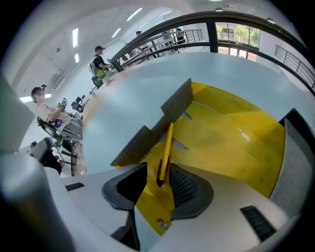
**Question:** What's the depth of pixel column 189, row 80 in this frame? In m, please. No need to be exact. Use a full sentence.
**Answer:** The camera is separated from pixel column 189, row 80 by 0.12 m.

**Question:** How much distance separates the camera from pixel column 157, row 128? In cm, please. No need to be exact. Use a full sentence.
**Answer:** From where the picture was taken, pixel column 157, row 128 is about 12 cm away.

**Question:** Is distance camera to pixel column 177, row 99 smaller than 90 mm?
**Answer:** No.

